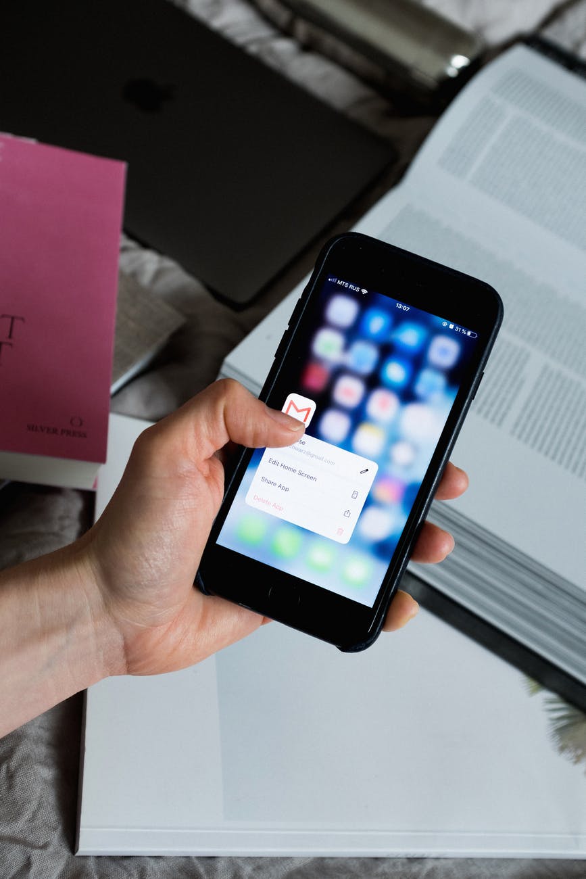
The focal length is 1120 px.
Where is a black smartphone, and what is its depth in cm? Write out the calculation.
Position in the image: (354, 439)
Opposite edges: (284, 623), (421, 257)
Apparent size = sqrt((421 - 284)^2 + (623 - 257)^2) = 391 px
True size ≈ 13.8 cm
Depth = focal length * true size / apparent size = 1120 * 13.8 / 391 = 39.5 cm
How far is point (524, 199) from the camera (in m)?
0.509
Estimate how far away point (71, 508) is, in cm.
44.5
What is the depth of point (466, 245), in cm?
50.2
